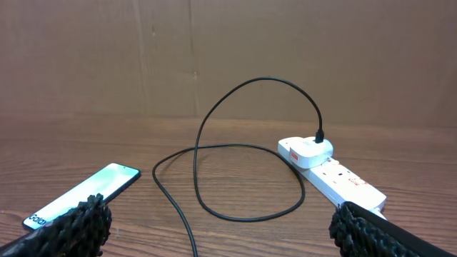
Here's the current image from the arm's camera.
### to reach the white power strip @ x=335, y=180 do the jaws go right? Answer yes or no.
Yes

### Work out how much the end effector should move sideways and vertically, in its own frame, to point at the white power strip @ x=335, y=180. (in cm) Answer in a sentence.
Aligning the claw with the white power strip @ x=335, y=180 in gripper coordinates takes 16.8cm to the right and 15.2cm down.

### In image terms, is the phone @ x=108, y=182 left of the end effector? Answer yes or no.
Yes

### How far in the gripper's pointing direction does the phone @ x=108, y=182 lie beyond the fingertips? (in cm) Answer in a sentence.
Looking down the gripper's axis, the fingertips are behind the phone @ x=108, y=182 by 24.2cm.

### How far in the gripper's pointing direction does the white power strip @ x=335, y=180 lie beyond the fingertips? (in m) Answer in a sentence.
Counting only the direction the gripper points, the white power strip @ x=335, y=180 is ahead of the jaw tips by 0.219m.

